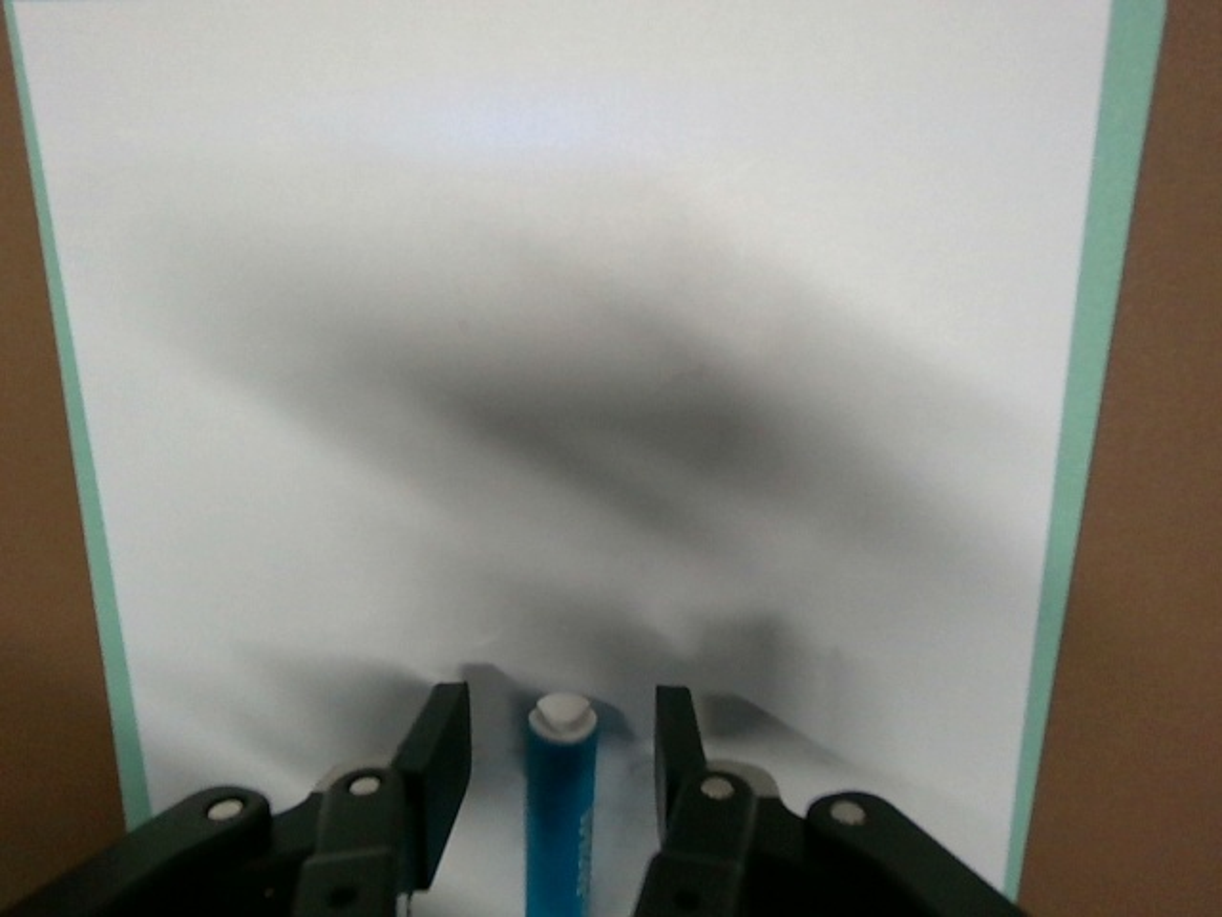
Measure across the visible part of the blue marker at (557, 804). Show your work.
Actual size ≈ 1.5 cm
Opposite edges: (526, 804), (594, 804)
Apparent size = 594 - 526 = 68 px
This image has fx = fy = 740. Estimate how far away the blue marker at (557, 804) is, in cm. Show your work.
Depth = focal length × actual size / apparent size = 740 × 1.5 / 68 = 16.3 cm
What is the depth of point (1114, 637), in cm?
16.4
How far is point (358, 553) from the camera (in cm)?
16.7
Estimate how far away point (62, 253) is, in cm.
15.6
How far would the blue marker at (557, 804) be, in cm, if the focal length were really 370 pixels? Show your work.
Depth = focal length × actual size / apparent size = 370 × 1.5 / 68 = 8.2 cm
